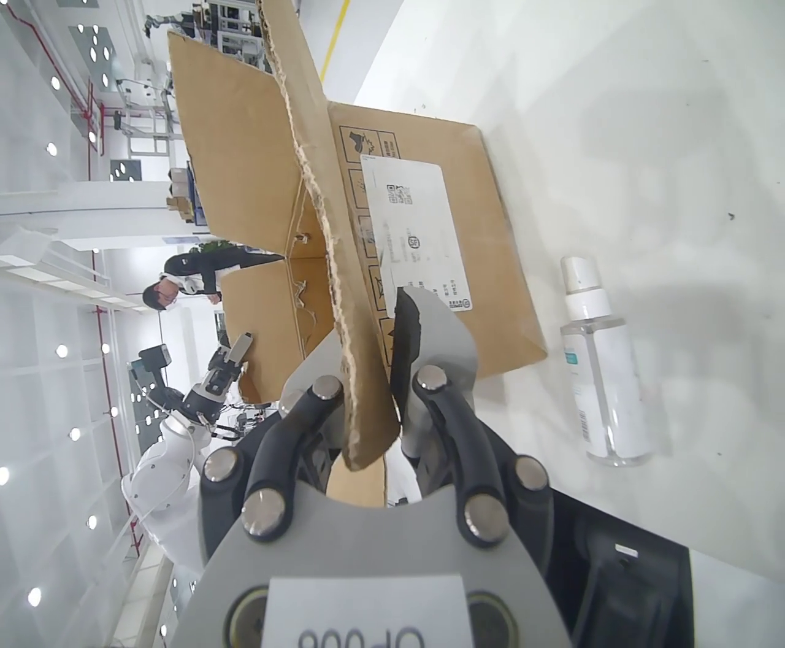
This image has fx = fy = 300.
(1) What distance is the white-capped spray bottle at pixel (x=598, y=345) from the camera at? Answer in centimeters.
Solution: 18.3cm
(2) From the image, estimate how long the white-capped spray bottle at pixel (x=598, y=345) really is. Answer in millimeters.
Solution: 140mm
